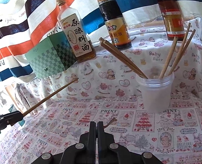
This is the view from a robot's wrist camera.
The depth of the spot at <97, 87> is 37.2 cm.
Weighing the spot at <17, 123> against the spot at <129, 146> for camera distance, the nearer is the spot at <129, 146>.
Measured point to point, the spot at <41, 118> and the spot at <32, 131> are 8.1 cm apart.
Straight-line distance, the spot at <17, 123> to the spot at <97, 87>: 43.1 cm.
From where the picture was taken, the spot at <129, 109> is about 30.0 cm away.
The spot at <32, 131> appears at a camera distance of 33.6 cm.
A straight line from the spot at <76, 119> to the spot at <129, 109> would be 17.3 cm long.
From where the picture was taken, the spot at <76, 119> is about 33.2 cm away.
